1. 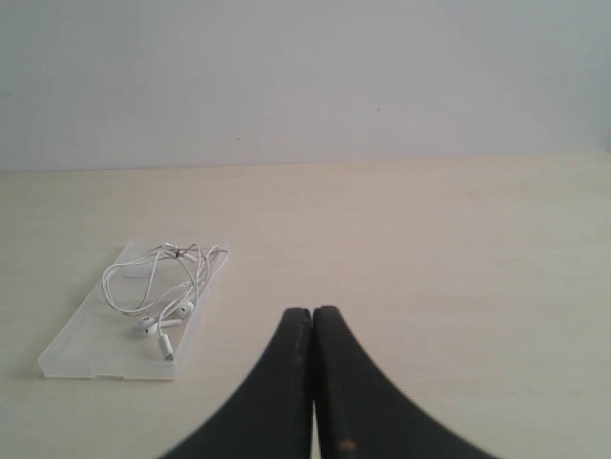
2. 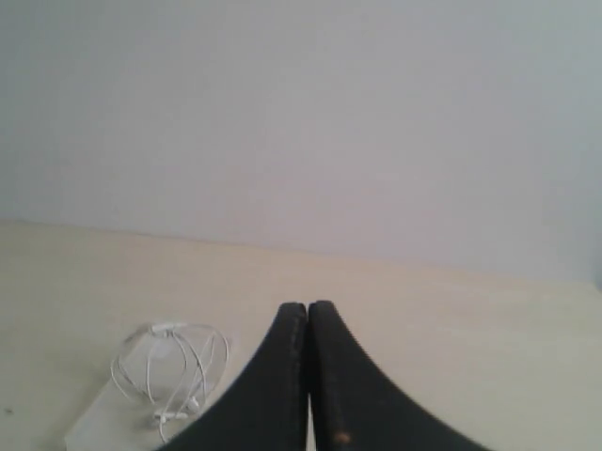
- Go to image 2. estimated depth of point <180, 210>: 77.6 centimetres
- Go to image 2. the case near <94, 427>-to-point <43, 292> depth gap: 19.3 centimetres
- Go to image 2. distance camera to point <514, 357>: 57.9 centimetres
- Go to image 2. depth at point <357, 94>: 65.7 centimetres
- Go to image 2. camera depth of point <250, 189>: 74.3 centimetres
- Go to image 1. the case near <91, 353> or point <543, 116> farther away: Point <543, 116>
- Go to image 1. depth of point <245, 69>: 65.3 centimetres
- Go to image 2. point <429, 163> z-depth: 68.9 centimetres
